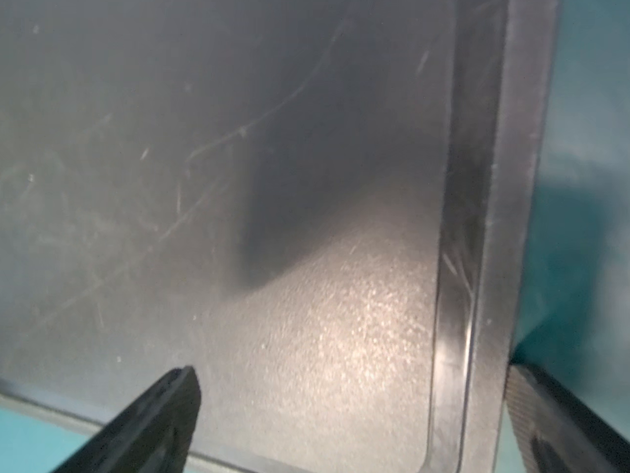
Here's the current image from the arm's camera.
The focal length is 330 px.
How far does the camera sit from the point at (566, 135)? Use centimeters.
Around 7.2cm.
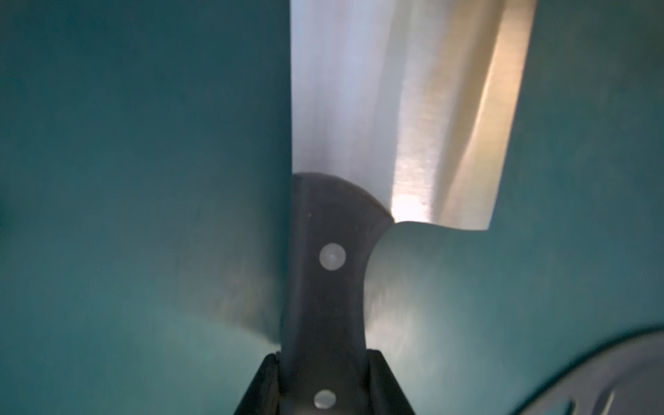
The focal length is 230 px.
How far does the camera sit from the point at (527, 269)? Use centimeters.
Around 10.3cm.
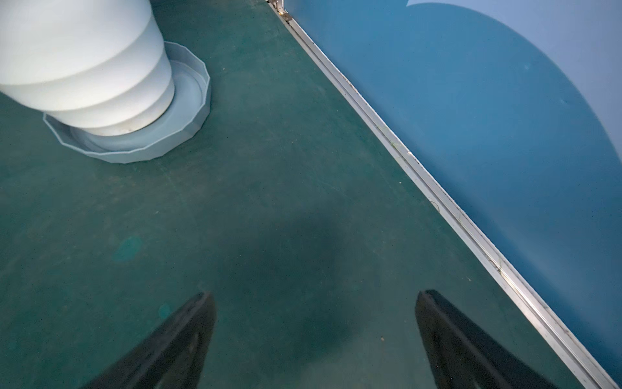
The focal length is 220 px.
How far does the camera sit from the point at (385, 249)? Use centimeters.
Around 19.6cm.
